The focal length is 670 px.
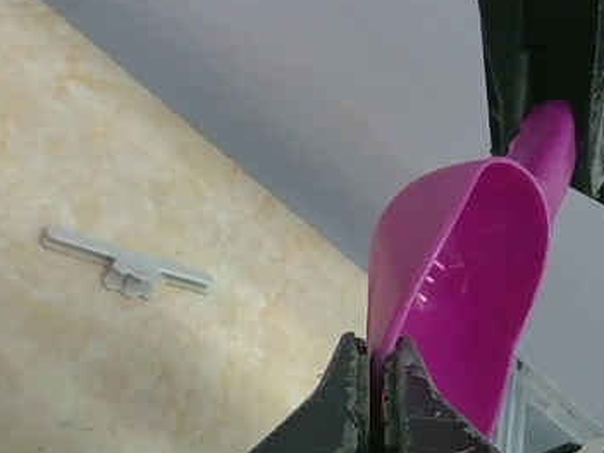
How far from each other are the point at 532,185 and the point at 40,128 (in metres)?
0.539

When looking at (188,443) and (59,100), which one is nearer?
(188,443)

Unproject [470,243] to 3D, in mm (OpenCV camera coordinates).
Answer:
(54, 5, 211)

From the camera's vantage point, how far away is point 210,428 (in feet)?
1.799

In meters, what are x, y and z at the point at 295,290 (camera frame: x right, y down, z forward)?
(-0.006, 0.067, 0.710)

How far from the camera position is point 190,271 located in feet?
2.066

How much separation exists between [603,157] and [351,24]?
480mm

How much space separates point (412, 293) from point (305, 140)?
0.672 m

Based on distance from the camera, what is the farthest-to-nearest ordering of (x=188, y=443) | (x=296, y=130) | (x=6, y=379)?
(x=296, y=130) → (x=188, y=443) → (x=6, y=379)

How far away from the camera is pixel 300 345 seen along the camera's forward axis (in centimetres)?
66.5

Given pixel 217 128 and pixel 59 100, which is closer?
pixel 59 100

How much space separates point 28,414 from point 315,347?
11.19 inches

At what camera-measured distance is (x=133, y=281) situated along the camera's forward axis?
588 millimetres

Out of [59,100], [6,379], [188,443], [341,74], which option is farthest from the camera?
[341,74]

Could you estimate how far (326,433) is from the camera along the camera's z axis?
9.0cm

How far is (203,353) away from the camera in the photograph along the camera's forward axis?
0.591 meters

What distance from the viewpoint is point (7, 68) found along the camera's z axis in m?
0.666

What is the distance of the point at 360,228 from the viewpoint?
2.690 ft

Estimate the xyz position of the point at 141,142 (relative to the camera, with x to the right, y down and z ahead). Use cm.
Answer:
(-16.1, -8.5, 71.2)

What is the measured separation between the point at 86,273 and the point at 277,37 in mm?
340

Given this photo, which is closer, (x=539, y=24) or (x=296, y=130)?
(x=539, y=24)

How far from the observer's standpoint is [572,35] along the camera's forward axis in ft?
0.973

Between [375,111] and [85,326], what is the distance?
39.4 cm
